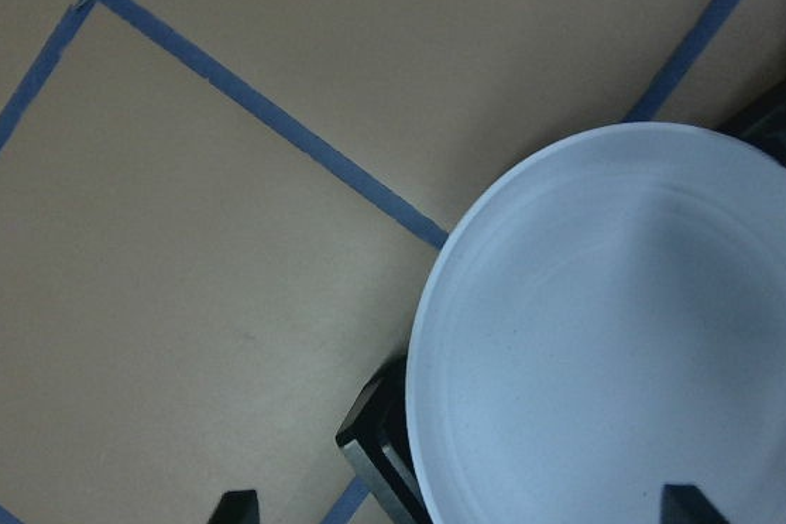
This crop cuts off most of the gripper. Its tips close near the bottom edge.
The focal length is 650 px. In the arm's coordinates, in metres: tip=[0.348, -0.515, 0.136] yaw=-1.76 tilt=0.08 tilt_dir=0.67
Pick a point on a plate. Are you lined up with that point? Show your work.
Plate: at (634, 324)
Spot straight below the gripper: (452, 395)
Error right in the image ≈ 0.078 m
Error up in the image ≈ 0.026 m
Image right, in the arm's axes = (cos(yaw), sin(yaw)) = (cos(-1.76), sin(-1.76)) = (-0.188, -0.982)
Image up, in the arm's axes = (-sin(yaw), cos(yaw)) = (0.982, -0.188)
Move = error right * image right + error up * image up = 0.078 * (-0.188, -0.982) + 0.026 * (0.982, -0.188) = (0.011, -0.081) m
Target = tip + move = (0.348, -0.515) + (0.011, -0.081) = (0.359, -0.596) m
Distance to move = sqrt(0.011^2 + (-0.081)^2) = 0.082 m
Lined up (within 0.02 m)? 0.082 >= 0.02, so no
